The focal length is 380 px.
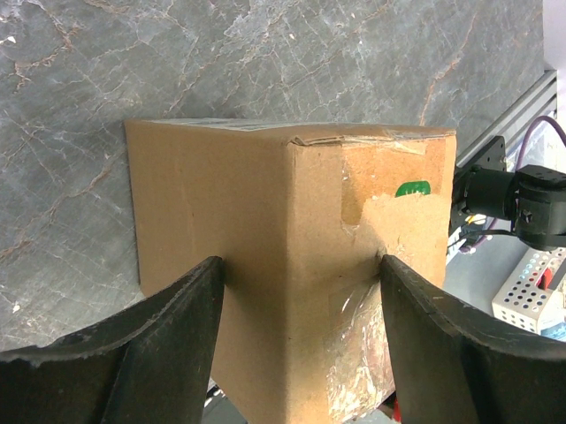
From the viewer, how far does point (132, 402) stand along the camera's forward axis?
0.223 ft

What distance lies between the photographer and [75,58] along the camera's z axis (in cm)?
22.6

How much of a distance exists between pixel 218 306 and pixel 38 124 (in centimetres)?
16.8

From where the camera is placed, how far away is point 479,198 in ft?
1.582

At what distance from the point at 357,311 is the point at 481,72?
0.471 meters

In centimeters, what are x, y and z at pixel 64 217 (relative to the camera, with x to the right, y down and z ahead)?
(-13.4, 0.4, 24.1)

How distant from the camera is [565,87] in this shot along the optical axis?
0.625m

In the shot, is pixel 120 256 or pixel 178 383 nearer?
pixel 178 383

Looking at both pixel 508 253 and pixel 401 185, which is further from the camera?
pixel 508 253

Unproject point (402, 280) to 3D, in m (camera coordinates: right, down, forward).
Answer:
(0.035, 0.020, 0.109)

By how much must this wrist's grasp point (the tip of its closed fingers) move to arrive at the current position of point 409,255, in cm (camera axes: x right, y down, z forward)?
(4.4, -0.1, 0.3)

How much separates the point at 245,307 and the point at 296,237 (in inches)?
1.61

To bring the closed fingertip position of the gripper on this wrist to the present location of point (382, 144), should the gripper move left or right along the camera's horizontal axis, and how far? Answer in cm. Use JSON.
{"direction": "right", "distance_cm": 2.7}

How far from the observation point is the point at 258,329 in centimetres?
13.4

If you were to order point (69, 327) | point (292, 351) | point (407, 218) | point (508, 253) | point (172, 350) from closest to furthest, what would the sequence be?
point (172, 350) < point (292, 351) < point (407, 218) < point (69, 327) < point (508, 253)

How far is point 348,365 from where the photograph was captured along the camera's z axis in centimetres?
14.3

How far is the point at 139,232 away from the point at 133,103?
3.28 inches

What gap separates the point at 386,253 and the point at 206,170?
0.076 meters

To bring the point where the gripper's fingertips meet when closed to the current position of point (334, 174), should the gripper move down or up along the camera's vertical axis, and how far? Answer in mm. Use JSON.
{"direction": "up", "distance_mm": 31}

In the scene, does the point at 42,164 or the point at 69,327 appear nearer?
the point at 42,164

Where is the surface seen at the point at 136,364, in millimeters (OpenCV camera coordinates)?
(-26, 27, 70)

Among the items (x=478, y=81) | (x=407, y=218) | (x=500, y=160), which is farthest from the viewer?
(x=500, y=160)

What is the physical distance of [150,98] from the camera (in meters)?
0.255

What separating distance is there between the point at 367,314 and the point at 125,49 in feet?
0.699

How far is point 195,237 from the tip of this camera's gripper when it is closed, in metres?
0.050

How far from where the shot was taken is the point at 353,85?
1.171 ft

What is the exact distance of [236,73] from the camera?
11.27 inches
